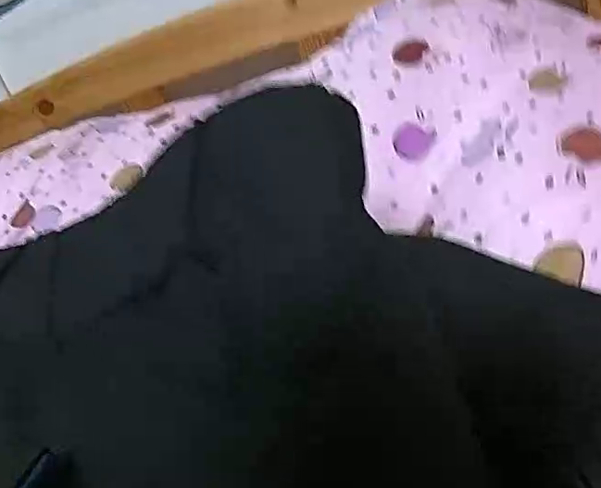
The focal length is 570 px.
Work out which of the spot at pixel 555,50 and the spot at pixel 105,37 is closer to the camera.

The spot at pixel 555,50.

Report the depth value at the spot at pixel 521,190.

0.18 metres.

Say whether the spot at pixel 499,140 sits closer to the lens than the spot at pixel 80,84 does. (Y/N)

Y.

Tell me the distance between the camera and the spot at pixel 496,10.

0.27 metres.

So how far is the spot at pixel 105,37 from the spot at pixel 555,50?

0.48 metres.

